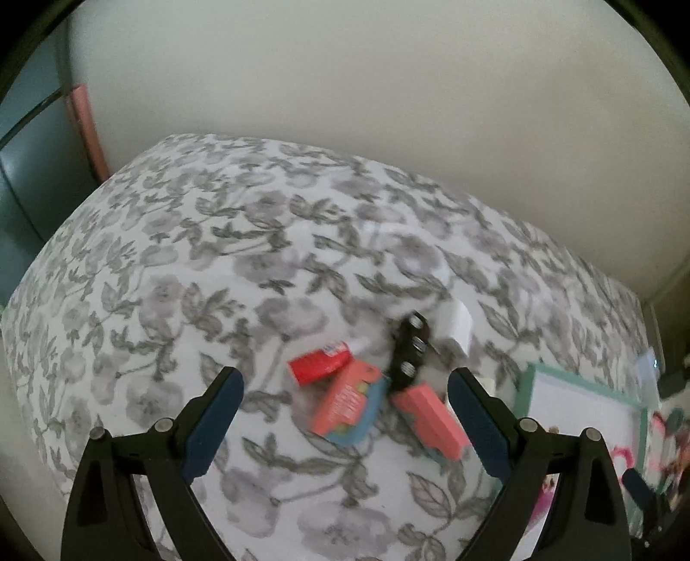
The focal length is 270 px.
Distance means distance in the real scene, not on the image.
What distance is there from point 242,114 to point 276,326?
0.512 metres

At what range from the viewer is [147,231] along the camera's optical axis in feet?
1.012

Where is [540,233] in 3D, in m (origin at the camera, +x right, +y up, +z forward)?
(0.340, 0.109, 0.358)

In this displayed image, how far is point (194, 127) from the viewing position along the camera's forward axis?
0.516m

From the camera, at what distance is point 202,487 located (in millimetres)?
155

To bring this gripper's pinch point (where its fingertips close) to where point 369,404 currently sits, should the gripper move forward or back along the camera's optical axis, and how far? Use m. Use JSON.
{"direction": "forward", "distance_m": 0.062}

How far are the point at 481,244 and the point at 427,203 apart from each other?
0.101 metres

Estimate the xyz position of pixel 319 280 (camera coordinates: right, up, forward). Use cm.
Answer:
(-2.6, 1.7, 27.6)

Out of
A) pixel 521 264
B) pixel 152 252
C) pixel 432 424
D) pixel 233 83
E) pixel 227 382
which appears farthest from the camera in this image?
pixel 233 83

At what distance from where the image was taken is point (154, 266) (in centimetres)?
27.4

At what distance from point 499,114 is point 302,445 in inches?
19.89

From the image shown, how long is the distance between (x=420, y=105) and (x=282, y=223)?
0.303 metres

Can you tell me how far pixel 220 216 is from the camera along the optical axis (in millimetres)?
327

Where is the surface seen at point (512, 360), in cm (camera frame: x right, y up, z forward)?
(18.0, -6.8, 23.6)

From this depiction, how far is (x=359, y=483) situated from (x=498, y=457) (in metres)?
0.152

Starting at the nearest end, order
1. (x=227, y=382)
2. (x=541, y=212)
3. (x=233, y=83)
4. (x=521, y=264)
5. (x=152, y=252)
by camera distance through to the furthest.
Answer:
(x=227, y=382), (x=152, y=252), (x=521, y=264), (x=541, y=212), (x=233, y=83)

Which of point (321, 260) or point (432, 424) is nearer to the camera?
point (432, 424)

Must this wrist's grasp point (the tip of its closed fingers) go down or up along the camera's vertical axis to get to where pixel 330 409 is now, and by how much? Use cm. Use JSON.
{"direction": "down", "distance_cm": 5.1}

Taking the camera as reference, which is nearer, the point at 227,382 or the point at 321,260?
the point at 227,382

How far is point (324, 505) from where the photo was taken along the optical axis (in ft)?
0.527

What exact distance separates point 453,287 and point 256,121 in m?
0.518

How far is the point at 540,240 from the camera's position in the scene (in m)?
0.348

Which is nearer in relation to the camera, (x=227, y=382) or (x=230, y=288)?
(x=227, y=382)

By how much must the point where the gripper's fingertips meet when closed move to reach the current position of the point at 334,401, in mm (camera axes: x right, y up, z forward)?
(-7, -45, 60)

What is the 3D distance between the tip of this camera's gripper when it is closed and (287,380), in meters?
0.106

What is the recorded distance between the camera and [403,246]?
302 mm

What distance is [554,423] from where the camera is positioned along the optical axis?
19.2cm
